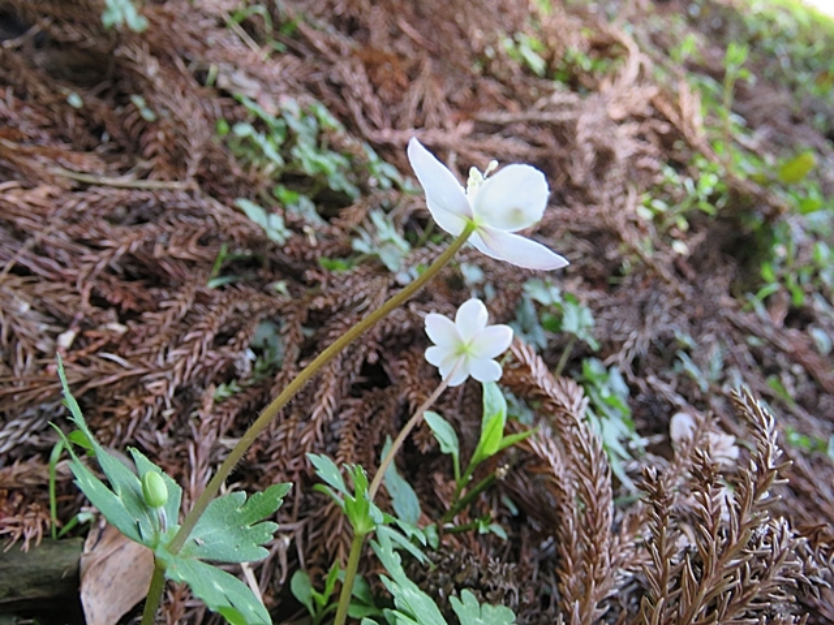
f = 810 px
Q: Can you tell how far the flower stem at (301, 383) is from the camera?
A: 10.7 centimetres
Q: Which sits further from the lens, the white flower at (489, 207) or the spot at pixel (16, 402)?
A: the spot at pixel (16, 402)
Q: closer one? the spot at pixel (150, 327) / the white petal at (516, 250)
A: the white petal at (516, 250)
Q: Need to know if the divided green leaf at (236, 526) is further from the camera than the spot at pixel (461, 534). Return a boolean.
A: false
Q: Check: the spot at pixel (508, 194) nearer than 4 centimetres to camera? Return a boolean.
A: false
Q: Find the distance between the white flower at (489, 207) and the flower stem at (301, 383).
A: 3.4 centimetres
